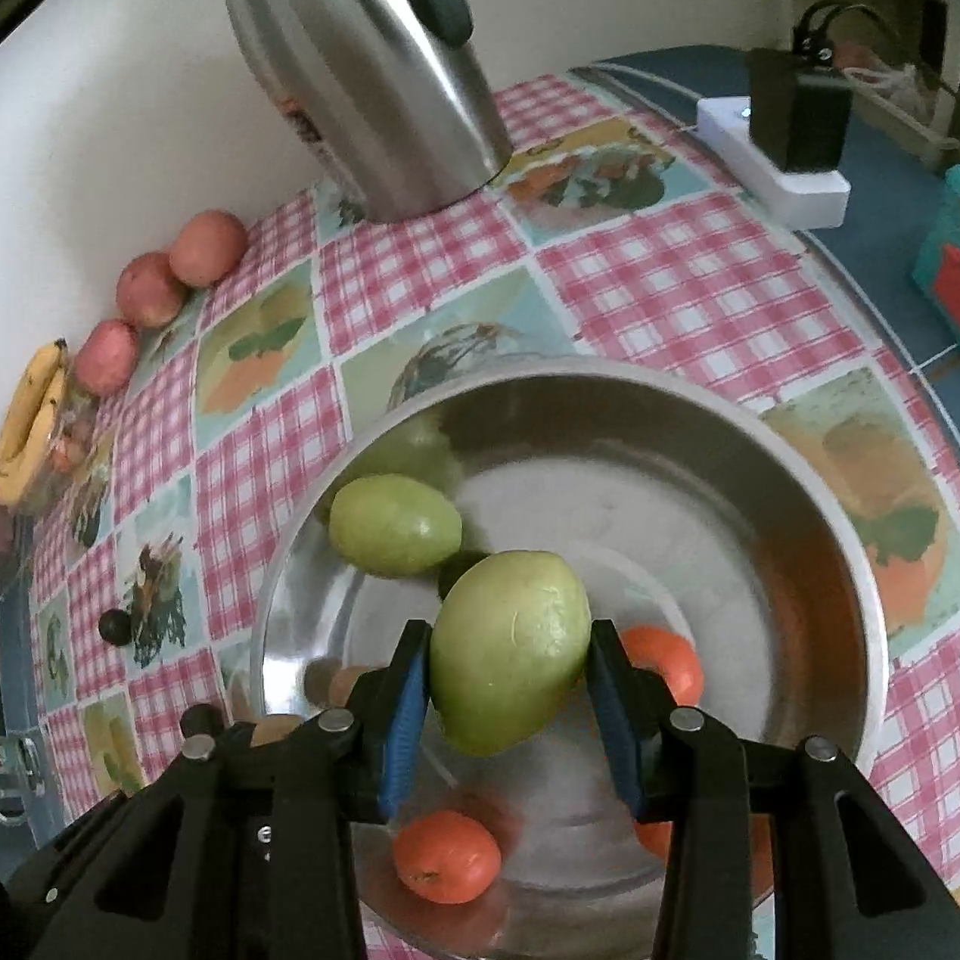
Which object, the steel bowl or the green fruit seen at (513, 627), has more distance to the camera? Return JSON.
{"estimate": "steel bowl"}
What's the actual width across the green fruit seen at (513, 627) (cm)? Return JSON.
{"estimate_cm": 3.7}
